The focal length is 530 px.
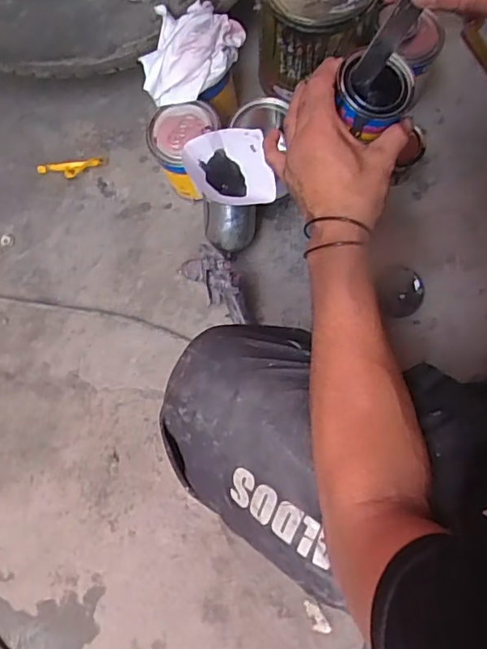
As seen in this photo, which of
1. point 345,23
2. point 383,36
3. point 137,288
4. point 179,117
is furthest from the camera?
point 137,288

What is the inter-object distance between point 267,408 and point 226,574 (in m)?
0.424

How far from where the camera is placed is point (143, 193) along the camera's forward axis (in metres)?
0.873

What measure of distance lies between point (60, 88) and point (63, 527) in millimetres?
685

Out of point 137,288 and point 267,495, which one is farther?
point 137,288

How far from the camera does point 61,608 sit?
748 mm

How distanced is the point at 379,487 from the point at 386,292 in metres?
0.481

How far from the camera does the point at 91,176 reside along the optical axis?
0.886m

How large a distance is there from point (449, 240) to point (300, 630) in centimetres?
58.8

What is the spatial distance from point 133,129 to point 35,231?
0.237 meters

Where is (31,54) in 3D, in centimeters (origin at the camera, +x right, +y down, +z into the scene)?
(-32.1, -40.9, 78.1)

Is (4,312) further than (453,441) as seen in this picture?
Yes

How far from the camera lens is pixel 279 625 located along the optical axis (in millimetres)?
739

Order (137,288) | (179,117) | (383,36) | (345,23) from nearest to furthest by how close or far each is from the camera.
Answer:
(383,36) < (345,23) < (179,117) < (137,288)

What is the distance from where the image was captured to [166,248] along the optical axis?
2.769 ft

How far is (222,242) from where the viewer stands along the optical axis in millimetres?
767

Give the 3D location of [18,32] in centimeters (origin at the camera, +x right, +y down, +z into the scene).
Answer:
(-33.2, -42.9, 75.7)

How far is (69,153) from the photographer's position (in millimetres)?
905

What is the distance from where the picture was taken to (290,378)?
454mm

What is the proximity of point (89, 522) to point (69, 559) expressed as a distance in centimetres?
5.4

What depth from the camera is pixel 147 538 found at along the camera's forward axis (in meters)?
0.763

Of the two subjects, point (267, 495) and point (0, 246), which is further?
point (0, 246)

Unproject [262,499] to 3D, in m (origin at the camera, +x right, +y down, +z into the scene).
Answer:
(0.015, 0.137, 0.431)
